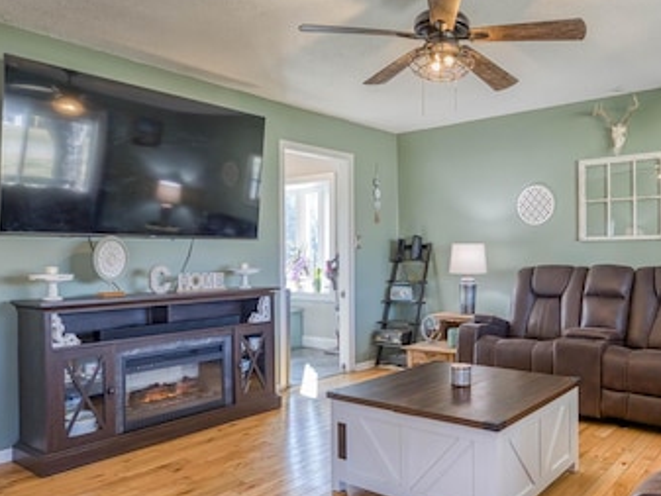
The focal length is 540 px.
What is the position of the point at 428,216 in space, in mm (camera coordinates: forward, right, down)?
(5697, 1080, -337)

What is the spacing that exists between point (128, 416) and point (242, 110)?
241cm

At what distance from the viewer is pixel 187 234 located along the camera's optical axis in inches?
159

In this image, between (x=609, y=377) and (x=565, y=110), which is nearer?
(x=609, y=377)

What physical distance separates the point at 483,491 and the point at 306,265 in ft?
16.9

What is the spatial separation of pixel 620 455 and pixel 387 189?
3.67 meters

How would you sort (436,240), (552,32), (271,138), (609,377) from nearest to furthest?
(552,32)
(609,377)
(271,138)
(436,240)

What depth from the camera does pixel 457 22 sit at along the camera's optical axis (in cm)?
253

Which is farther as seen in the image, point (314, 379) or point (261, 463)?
point (314, 379)

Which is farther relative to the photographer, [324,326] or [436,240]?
[324,326]

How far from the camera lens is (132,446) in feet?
11.5

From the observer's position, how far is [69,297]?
3693mm

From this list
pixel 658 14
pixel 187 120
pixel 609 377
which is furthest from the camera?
pixel 187 120

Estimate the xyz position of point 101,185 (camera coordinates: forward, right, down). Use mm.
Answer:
(3627, -1356, -384)

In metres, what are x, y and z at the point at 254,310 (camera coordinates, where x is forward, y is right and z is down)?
(4.31, -0.54, 0.48)

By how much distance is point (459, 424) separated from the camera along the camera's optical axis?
217cm

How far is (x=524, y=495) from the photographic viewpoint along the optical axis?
2253 millimetres

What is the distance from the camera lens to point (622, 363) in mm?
3294

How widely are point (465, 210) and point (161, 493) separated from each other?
12.1ft

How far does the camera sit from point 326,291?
6781 mm

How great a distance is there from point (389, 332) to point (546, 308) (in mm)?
1814

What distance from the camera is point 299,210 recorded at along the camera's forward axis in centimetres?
723

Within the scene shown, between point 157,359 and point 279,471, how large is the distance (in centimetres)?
120
